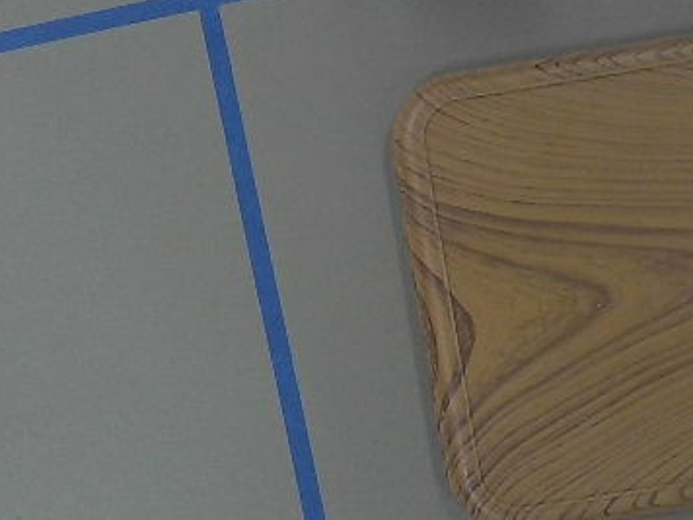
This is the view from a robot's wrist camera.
How far is the spot at pixel <491, 409> from where the picture was taken (inches)? Number only.
Answer: 16.8
The spot at pixel <664, 74> to the spot at pixel <435, 332>, how far (inches)? Number only.
Answer: 6.3
How far is the spot at pixel <534, 382> from me, looking through this camera (inches)? Number only.
Answer: 16.7
Length of the straight line joining the spot at pixel <680, 256> and the spot at pixel <534, 382> (inches)? Number only.
Answer: 3.5
I'd like to know the distance between the spot at pixel <411, 480> and the spot at pixel <98, 398>. (in inches) Number only.
Answer: 6.2
Find the distance between the spot at pixel <680, 256> and the camera. (in inches) Number only.
Answer: 16.7
Along the viewing direction, how far away is the spot at pixel <664, 74> (inches)? Number only.
Answer: 16.6
Work out how far the spot at pixel <98, 398> is from the camera's viewpoint. (in inches) Number only.
Answer: 17.4
